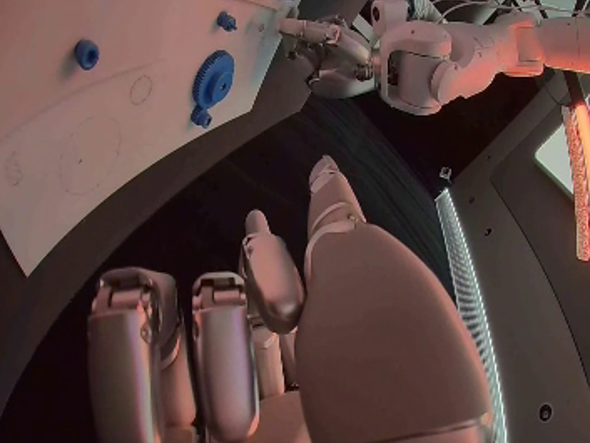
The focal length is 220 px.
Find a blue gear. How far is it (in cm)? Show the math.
Location: (213, 82)
Opposite edges: (194, 120), (228, 52)
Apparent span = sqrt((228 - 194)^2 + (120 - 52)^2) = 76 px
Physical span: about 7.8 cm
Distance = focal length * physical span / apparent span = 220 * 7.8 / 76 = 22.6 cm
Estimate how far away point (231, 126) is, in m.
0.368
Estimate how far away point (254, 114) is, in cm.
43.0
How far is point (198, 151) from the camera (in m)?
0.311
